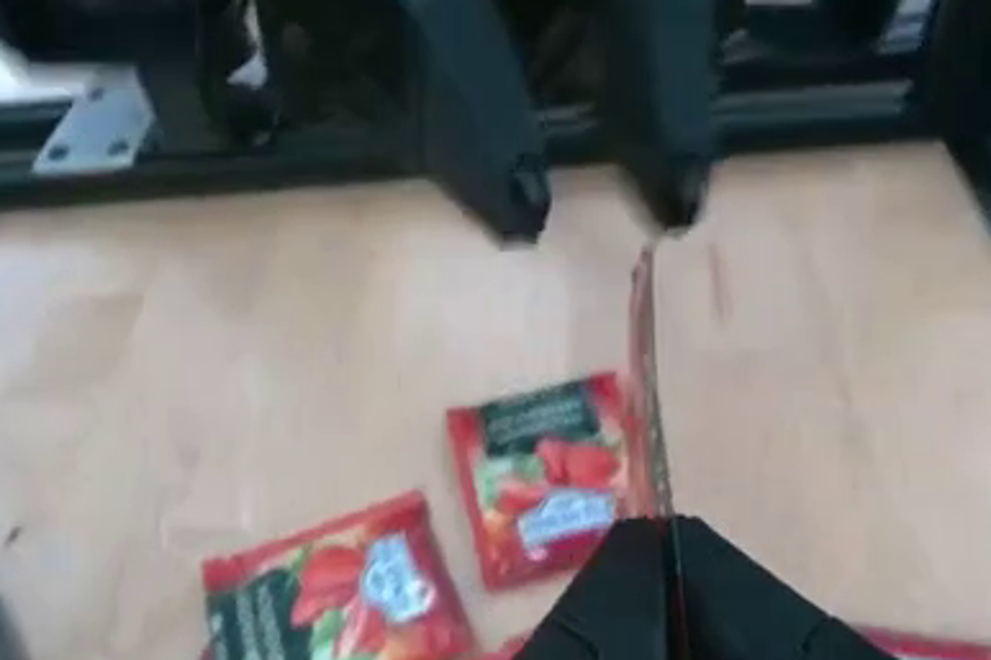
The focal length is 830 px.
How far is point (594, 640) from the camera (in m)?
0.071
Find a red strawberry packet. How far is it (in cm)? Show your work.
Location: (335, 607)
Opposite edges: (211, 657), (448, 579)
Size in the image = sqrt((448 - 211)^2 + (657 - 579)^2) = 250 px
Physical size ≈ 7.5 cm
Distance from the camera = focal length * physical size / size in the image = 830 * 7.5 / 250 = 24.9 cm
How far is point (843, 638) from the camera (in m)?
0.071
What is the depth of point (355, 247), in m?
0.379
